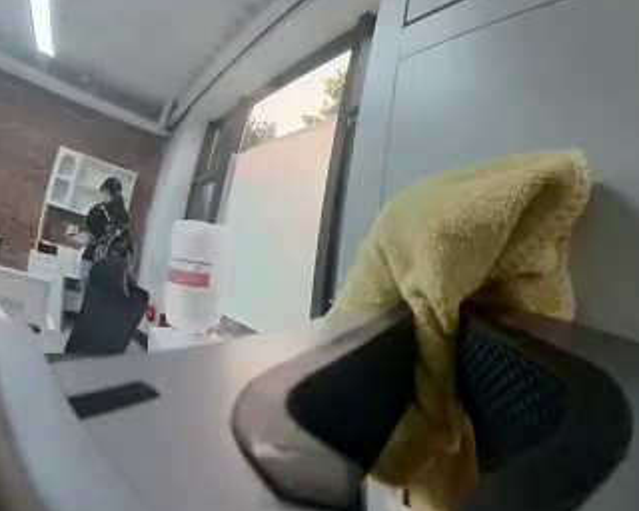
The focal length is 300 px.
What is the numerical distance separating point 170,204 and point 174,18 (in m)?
2.029

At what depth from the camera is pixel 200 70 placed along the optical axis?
288.6 centimetres

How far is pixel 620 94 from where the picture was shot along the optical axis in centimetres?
6.1

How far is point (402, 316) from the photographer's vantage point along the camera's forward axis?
102 millimetres

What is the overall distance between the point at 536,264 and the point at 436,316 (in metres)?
0.040

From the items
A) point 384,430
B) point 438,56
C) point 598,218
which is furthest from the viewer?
point 438,56

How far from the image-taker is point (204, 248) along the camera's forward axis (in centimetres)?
134.8

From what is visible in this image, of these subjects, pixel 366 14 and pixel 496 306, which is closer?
pixel 496 306

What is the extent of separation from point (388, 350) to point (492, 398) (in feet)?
0.115

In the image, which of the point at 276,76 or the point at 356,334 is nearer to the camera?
the point at 356,334

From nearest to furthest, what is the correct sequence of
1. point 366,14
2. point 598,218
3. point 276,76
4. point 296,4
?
point 598,218
point 366,14
point 296,4
point 276,76

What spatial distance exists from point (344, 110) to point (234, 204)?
1.472m

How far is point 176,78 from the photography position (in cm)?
313.2

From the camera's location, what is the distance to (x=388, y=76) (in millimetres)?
165

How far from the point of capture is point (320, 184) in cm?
162.1

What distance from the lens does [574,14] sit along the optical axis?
0.228 ft

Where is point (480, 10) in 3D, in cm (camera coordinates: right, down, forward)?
(7.8, -13.1, 11.1)

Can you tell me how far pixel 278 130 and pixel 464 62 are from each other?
7.416 feet

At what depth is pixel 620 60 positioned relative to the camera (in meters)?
0.058

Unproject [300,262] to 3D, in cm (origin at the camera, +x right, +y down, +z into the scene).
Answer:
(-9.8, 3.6, 168.0)

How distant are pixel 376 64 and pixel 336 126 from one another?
1.299 m

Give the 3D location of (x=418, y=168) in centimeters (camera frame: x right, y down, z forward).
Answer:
(4.7, -4.2, 14.0)

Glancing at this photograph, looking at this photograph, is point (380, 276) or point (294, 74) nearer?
point (380, 276)
